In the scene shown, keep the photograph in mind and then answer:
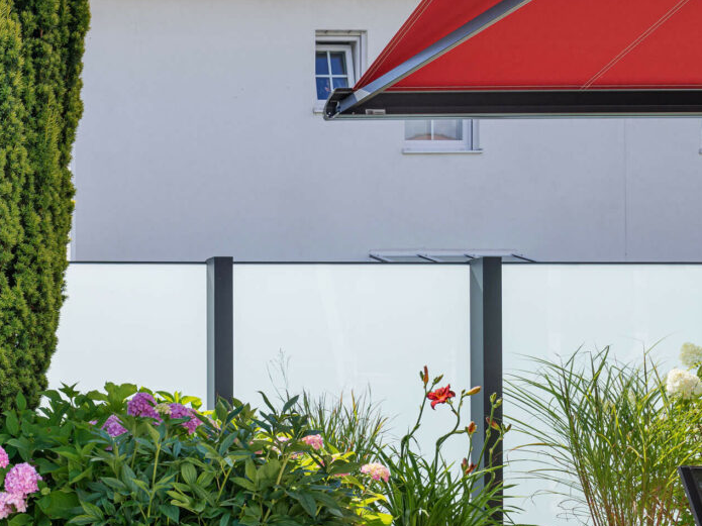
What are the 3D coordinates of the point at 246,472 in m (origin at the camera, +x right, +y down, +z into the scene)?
(-0.34, 0.69, 3.01)

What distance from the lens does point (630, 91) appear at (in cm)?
365

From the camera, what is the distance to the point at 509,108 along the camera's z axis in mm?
3599

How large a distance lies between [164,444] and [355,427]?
2439 mm

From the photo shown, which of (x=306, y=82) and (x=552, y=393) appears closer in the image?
(x=552, y=393)

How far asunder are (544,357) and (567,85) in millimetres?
2967

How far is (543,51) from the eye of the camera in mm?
3236

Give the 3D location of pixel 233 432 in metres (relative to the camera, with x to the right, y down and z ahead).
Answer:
(-0.41, 0.59, 3.19)

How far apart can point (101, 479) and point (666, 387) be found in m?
3.75

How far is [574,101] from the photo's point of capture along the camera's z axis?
3.63 meters

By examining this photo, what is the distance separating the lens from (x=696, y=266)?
6.54 metres

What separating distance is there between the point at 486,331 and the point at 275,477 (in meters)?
3.23

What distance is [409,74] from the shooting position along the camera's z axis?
312 cm

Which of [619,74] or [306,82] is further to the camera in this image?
[306,82]

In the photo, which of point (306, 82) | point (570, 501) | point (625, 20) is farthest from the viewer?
point (306, 82)

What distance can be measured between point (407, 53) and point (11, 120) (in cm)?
184

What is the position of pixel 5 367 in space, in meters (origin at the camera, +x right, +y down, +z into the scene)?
(-1.48, 0.45, 3.84)

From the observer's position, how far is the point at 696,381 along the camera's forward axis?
18.2 ft

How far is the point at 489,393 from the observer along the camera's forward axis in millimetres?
6010

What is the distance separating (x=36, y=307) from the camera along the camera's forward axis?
407cm

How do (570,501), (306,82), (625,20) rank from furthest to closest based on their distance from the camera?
(306,82)
(570,501)
(625,20)

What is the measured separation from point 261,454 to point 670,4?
6.19 ft
